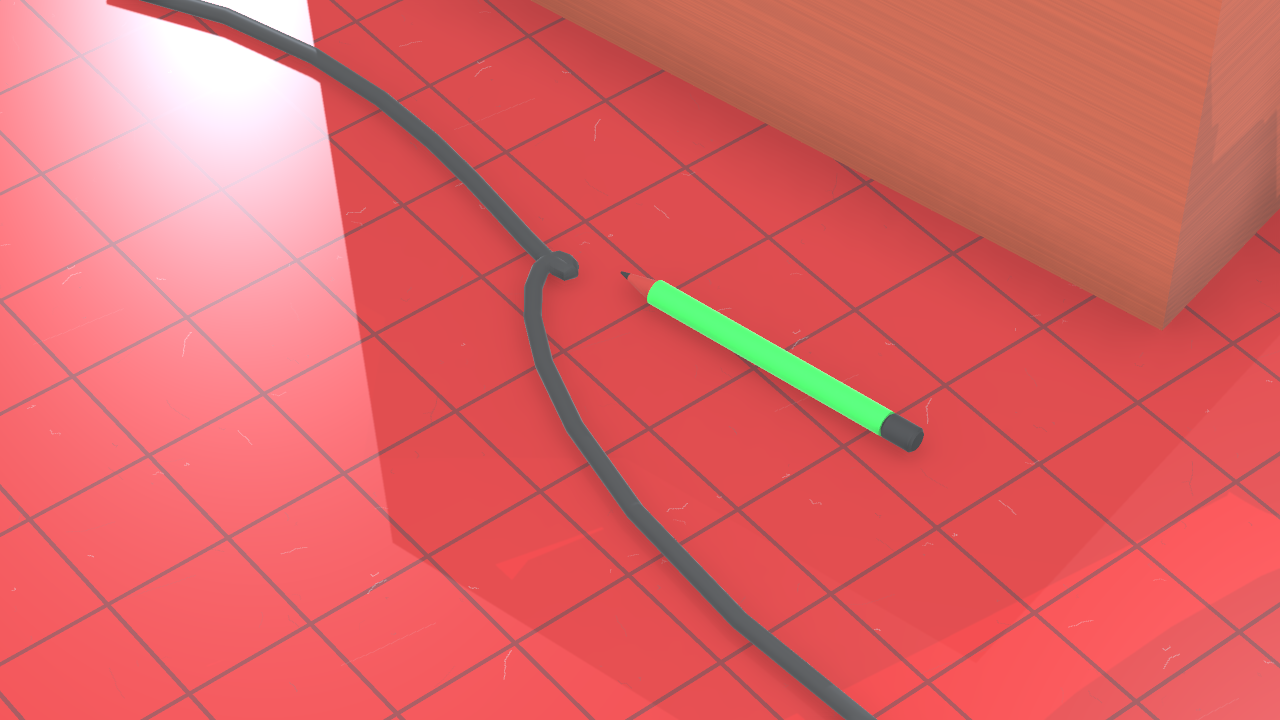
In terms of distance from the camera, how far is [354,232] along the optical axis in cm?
122.7

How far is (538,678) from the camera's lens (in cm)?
108.9

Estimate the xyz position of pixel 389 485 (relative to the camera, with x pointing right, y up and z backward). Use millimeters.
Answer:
(-82, -41, -1144)

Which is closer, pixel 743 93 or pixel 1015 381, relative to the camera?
pixel 1015 381

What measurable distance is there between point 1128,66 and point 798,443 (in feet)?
0.537

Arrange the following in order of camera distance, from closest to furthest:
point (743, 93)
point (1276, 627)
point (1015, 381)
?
point (1276, 627) → point (1015, 381) → point (743, 93)

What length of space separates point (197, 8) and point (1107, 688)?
440 mm

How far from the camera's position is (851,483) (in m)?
1.149

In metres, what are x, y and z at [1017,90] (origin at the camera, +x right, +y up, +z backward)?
(0.127, 0.090, -1.179)

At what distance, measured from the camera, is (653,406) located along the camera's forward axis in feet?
3.843

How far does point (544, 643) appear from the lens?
109.8 cm

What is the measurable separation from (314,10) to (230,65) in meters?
0.043

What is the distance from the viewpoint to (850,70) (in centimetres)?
122.7

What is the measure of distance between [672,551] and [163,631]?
0.533ft

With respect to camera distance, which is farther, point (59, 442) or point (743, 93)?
point (743, 93)

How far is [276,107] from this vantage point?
1272 millimetres

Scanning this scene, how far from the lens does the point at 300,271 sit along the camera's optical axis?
1.213 m
